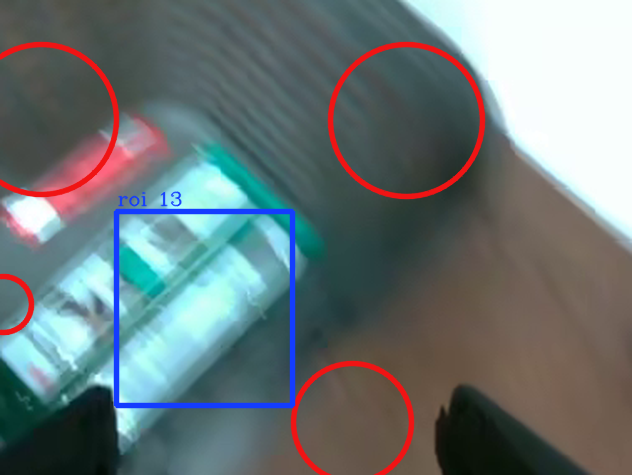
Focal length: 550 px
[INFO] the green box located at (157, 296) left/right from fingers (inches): 4.1 to the left
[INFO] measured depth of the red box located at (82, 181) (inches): 19.5
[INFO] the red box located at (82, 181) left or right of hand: left
